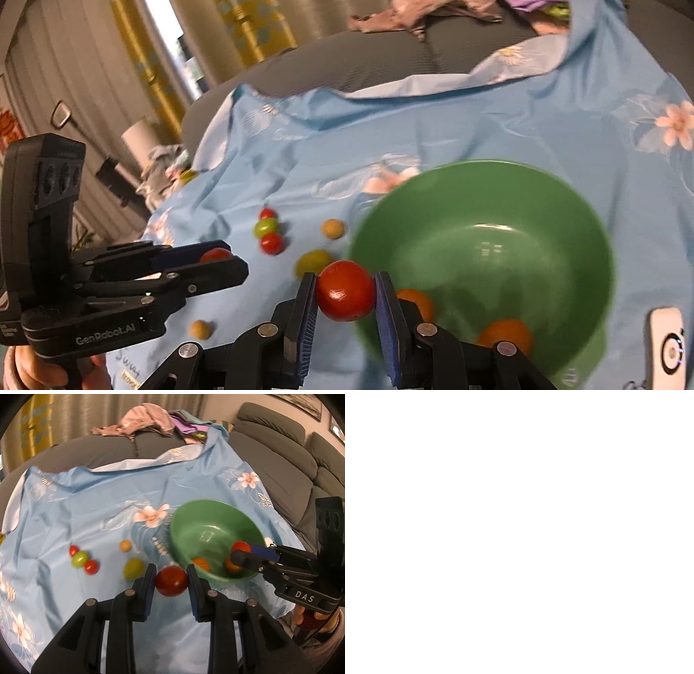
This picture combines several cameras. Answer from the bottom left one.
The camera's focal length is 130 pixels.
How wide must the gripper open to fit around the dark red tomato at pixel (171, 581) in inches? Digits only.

1.1

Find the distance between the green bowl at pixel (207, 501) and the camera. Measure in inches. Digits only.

11.9

